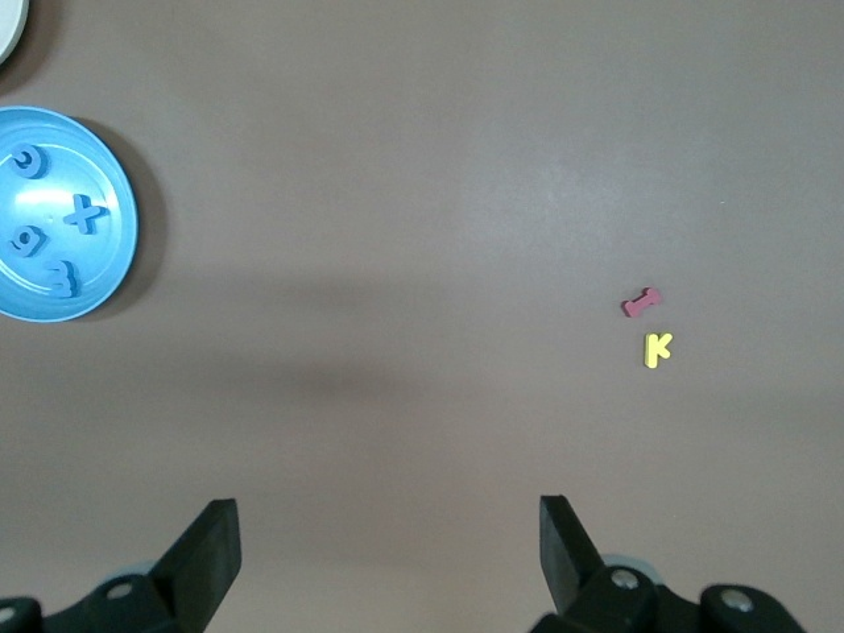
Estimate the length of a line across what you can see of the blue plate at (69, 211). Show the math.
Real size ~ 18.4 cm
Opposite edges: (68, 119), (68, 319)
Size in pixels = 319 - 119 = 200 px
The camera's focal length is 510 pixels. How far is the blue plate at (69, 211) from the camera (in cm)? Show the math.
Depth = focal length * real size / size in pixels = 510 * 18.4 / 200 = 46.9 cm
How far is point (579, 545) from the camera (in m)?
0.119
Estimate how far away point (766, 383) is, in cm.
48.7
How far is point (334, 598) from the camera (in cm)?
54.2
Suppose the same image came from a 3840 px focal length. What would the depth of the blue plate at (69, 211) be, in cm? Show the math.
Depth = focal length * real size / size in pixels = 3840 * 18.4 / 200 = 353.3 cm
